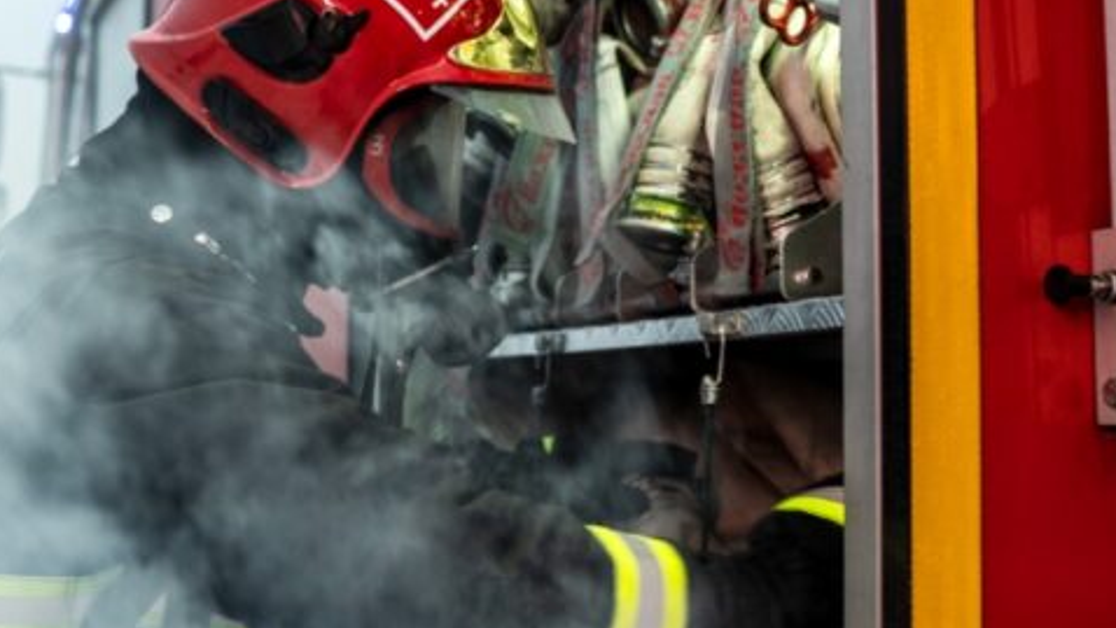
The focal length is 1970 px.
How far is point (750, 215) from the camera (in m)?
1.68
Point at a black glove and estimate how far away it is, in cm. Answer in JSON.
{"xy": [757, 622], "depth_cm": 132.2}
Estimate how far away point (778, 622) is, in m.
1.33
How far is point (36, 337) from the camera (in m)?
1.38
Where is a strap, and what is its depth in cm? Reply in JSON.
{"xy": [741, 124], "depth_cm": 169.7}
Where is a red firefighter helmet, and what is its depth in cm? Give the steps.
Position in the image: (344, 17)
Opposite edges: (129, 45), (531, 8)
Apparent size = √((531 - 129)² + (45 - 8)²) = 404 px
Real size ≈ 33.0 cm
Distance = focal length × real size / apparent size = 1970 × 33.0 / 404 = 160.9 cm
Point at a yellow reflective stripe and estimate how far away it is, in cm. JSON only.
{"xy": [3, 582], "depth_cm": 138.7}
